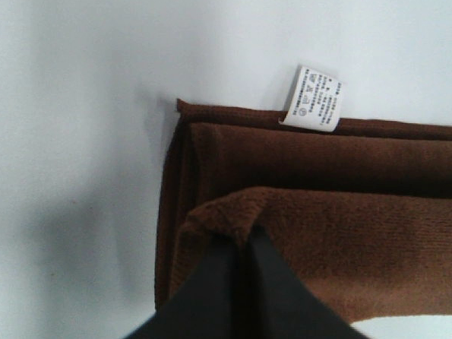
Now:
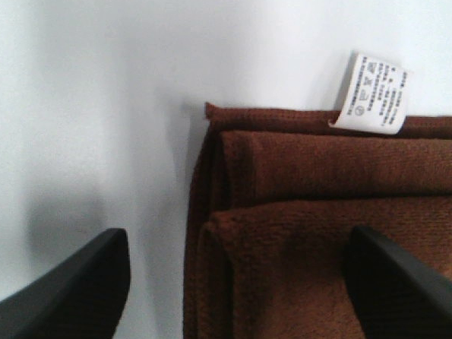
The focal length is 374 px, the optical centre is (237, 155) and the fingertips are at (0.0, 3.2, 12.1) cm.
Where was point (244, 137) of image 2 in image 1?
[208, 127]
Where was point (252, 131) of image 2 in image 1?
[215, 124]
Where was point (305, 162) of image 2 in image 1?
[257, 149]
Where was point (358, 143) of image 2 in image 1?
[300, 136]
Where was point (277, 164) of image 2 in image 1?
[235, 150]
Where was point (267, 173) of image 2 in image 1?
[227, 156]
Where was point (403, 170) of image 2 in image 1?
[337, 158]
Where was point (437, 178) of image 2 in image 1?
[365, 165]
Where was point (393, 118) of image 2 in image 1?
[330, 119]
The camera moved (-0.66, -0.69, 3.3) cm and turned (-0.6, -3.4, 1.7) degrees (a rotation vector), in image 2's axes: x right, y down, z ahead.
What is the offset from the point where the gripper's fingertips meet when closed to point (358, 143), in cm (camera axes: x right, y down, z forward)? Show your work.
Match in image 1: (300, 136)
Lens distortion: small
Without the rotation = (300, 136) rotated by (0.6, 3.4, -1.7) degrees = (322, 130)
Parallax in x = 322 - 358 = -36 px
Pixels from centre = 322 - 237 = 85 px
Depth = (focal length × move right - pixels from centre × move ahead) / parallax = (374 × (-0.66) - 85 × 3.3) / (-36) = (-246.84 - 280.5) / (-36) = -527.34 / (-36) = 14.6 cm
Right of the camera = (x - centre x) × depth / focal length = (358 - 237) × 14.6 / 374 = 4.7 cm
Down from the camera = (y - centre y) × depth / focal length = (143 - 155) × 14.6 / 374 = -0.5 cm
From the fingertips = (right, down, depth) - fingertips = (4.7, -0.5, 14.6) - (0.0, 3.2, 12.1) = (4.7, -3.7, 2.5) cm
Would the fingertips close on that exact spot? no
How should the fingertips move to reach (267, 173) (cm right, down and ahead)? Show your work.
Match in image 1: (227, 156)
Lens distortion: small
Without the rotation = (227, 156) rotated by (0.6, 3.4, -1.7) degrees = (249, 152)
Parallax in y = 152 - 173 = -21 px
Pixels from centre = 152 - 155 = -3 px
Depth = (focal length × move down - pixels from centre × move ahead) / parallax = (374 × (-0.69) - (-3) × 3.3) / (-21) = (-258.06 - (-9.9)) / (-21) = -248.16 / (-21) = 11.8 cm
Right of the camera = (x - centre x) × depth / focal length = (267 - 237) × 11.8 / 374 = 0.9 cm
Down from the camera = (y - centre y) × depth / focal length = (173 - 155) × 11.8 / 374 = 0.6 cm
From the fingertips = (right, down, depth) - fingertips = (0.9, 0.6, 11.8) - (0.0, 3.2, 12.1) = (0.9, -2.6, -0.3) cm
Would the fingertips close on that exact spot? no
